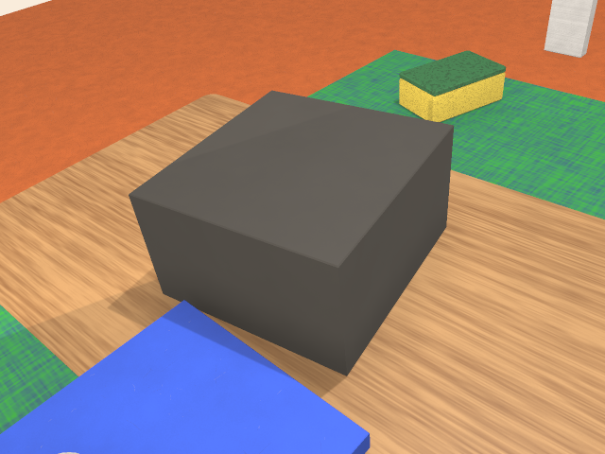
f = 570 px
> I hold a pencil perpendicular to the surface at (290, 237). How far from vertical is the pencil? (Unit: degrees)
0°
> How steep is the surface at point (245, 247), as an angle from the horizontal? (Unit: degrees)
90°
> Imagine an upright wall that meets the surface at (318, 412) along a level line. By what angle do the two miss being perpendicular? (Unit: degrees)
0°
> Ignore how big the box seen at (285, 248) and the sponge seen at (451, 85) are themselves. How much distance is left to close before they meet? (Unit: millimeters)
160 mm
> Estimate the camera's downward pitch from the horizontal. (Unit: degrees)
38°
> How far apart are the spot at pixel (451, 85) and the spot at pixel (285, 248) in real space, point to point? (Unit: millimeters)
357 mm
